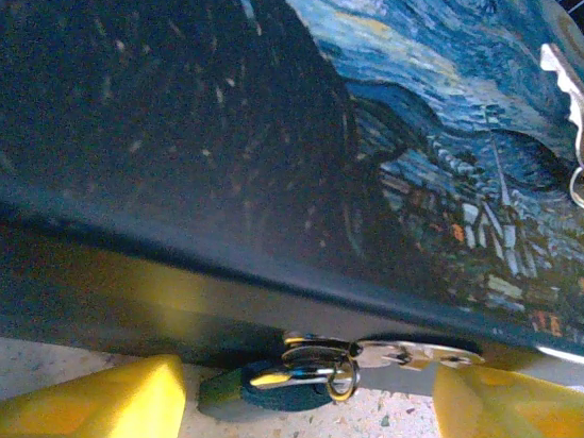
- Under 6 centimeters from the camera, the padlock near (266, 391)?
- no
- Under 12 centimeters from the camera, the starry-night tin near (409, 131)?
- yes
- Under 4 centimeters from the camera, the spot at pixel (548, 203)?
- no
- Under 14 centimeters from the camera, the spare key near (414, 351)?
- yes
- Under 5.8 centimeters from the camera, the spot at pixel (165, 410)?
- no
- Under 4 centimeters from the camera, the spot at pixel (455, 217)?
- no
